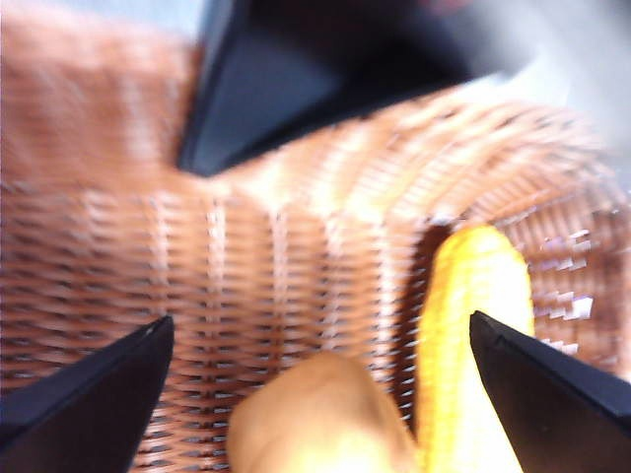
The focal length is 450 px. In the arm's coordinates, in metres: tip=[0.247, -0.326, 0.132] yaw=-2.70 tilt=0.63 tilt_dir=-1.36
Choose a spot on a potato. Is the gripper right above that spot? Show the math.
Potato: at (316, 419)
Spot straight below the gripper: (299, 336)
Error right in the picture ≈ -0.003 m
Error up in the picture ≈ -0.024 m
Picture right, in the arm's axes = (cos(yaw), sin(yaw)) = (cos(-2.70), sin(-2.70)) = (-0.904, -0.427)
Picture up, in the arm's axes = (-sin(yaw), cos(yaw)) = (0.427, -0.904)
Move = error right * picture right + error up * picture up = -0.003 * (-0.904, -0.427) + (-0.024) * (0.427, -0.904) = (-0.008, 0.023) m
New position = tip + move = (0.247, -0.326) + (-0.008, 0.023) = (0.239, -0.303) m
Length of the move = sqrt((-0.008)^2 + 0.023^2) = 0.024 m
Lined up (within 0.02 m)? 0.024 >= 0.02, so no
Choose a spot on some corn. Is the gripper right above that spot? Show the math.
Corn: at (474, 275)
Spot straight below the gripper: (299, 336)
Error right in the picture ≈ 0.078 m
Error up in the picture ≈ 0.026 m
Picture right, in the arm's axes = (cos(yaw), sin(yaw)) = (cos(-2.70), sin(-2.70)) = (-0.904, -0.427)
Picture up, in the arm's axes = (-sin(yaw), cos(yaw)) = (0.427, -0.904)
Move = error right * picture right + error up * picture up = 0.078 * (-0.904, -0.427) + 0.026 * (0.427, -0.904) = (-0.059, -0.057) m
New position = tip + move = (0.247, -0.326) + (-0.059, -0.057) = (0.188, -0.383) m
Length of the move = sqrt((-0.059)^2 + (-0.057)^2) = 0.082 m
Lined up (within 0.02 m)? 0.082 >= 0.02, so no
